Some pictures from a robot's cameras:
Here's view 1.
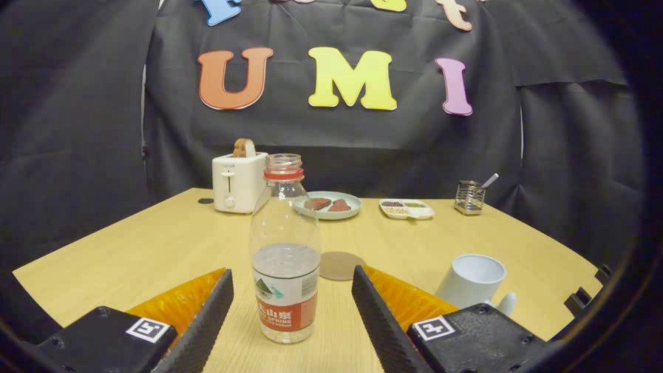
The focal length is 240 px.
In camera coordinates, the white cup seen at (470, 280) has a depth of 19.7 cm.
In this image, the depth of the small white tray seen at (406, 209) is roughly 68.2 cm.
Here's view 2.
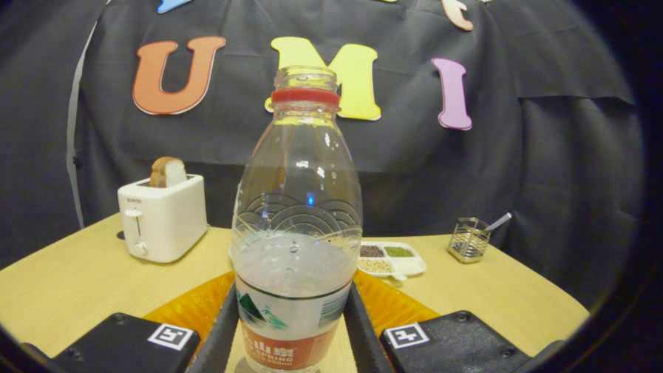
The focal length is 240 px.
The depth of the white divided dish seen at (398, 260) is 49.0 cm.
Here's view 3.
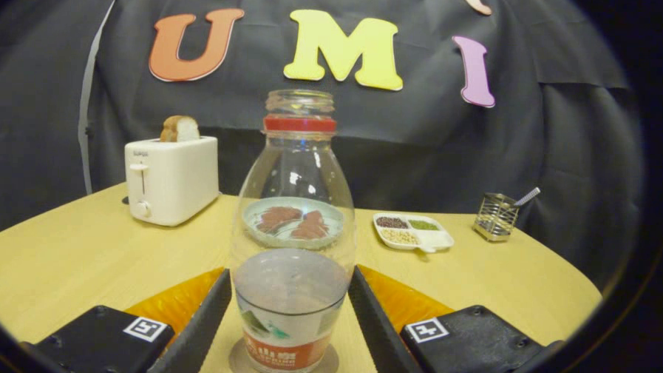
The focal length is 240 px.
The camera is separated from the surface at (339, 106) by 61.5 cm.
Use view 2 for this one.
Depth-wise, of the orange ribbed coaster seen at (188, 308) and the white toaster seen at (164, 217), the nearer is the orange ribbed coaster.
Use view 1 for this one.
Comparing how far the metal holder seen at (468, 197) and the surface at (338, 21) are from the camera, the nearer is the metal holder seen at (468, 197).
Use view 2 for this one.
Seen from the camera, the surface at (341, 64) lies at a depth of 65.9 cm.
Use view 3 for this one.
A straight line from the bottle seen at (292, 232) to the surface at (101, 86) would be 91.6 cm long.
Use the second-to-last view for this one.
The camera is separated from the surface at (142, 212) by 31.7 cm.
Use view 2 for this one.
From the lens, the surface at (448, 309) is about 33.8 cm away.
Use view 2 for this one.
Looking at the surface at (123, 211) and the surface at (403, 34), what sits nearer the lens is the surface at (123, 211).
